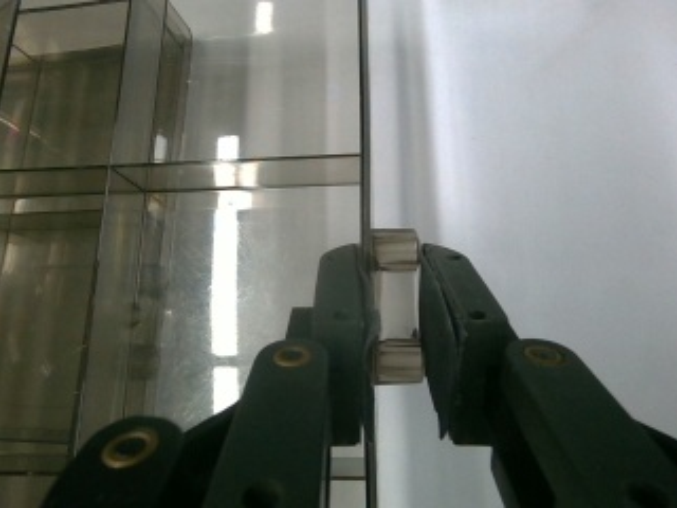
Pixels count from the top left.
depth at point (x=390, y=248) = 0.10 metres
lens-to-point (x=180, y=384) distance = 0.15 metres
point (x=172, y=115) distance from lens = 0.18 metres
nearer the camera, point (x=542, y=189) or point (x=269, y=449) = point (x=269, y=449)
